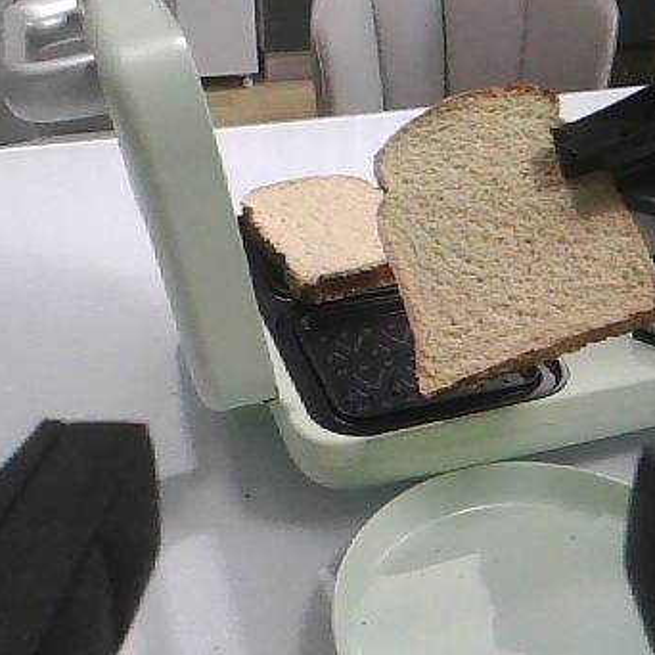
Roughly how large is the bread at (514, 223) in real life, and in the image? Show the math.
Physical size ≈ 9.4 cm
Edges: (392, 262), (614, 192)
Size in the image = √((614 − 392)² + (262 − 192)²) = 233 px
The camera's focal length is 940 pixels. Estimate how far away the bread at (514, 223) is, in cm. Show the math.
Depth = focal length × physical size / size in the image = 940 × 9.4 / 233 = 37.9 cm
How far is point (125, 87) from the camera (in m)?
0.323
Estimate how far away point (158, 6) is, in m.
0.366
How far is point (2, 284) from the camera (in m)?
0.662
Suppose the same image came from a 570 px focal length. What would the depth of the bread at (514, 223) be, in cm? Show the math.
Depth = focal length × physical size / size in the image = 570 × 9.4 / 233 = 23.0 cm
